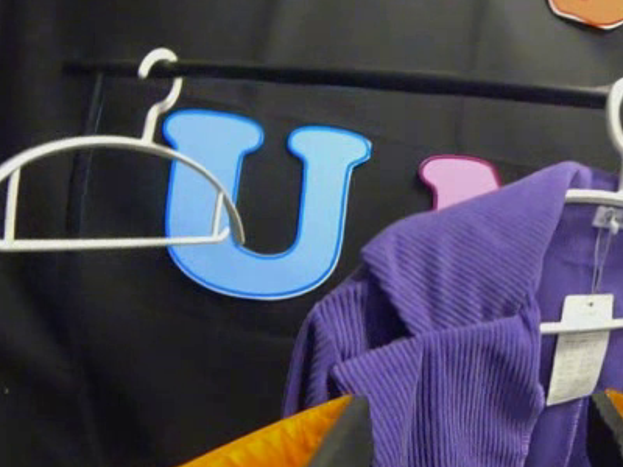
<question>Camera distance of the purple garment at 480,407 in inches? Roughly is fine. Use a full sentence.</question>
<answer>The estimated depth of the purple garment at 480,407 from the camera is 9 in.</answer>
<question>Guess how far the surface at 369,266 is from the lens. Report lengths in inches. Roughly is fine. Use a full sentence.</question>
<answer>The surface at 369,266 has a depth from the camera of 9 in.</answer>
<question>how far away is the surface at 179,288 from the camera in this shot
Report lengths in inches. Roughly is fine. Use a full sentence.</question>
<answer>The estimated depth of the surface at 179,288 from the camera is 30 in.</answer>
<question>What's the distance from my viewpoint to the surface at 306,360 in inches? Roughly is fine. Tell me briefly.</question>
<answer>The surface at 306,360 sits 9 in from the camera.</answer>
<question>Give me the depth of the surface at 517,212. Report lengths in inches. Roughly is fine. Use a full sentence.</question>
<answer>In this image, the depth of the surface at 517,212 is roughly 9 in.</answer>
<question>camera to the surface at 569,215 distance pls
Report lengths in inches. Roughly is fine. Use a full sentence.</question>
<answer>Along the camera's viewing axis, the surface at 569,215 is 10 in out.</answer>
<question>Tell me how far it is between the surface at 517,212 and the purple garment at 480,407. Report lengths in inches. Roughly is fine. Use a full sentence.</question>
<answer>A string stretched from the surface at 517,212 to the purple garment at 480,407 would measure 4 in.</answer>
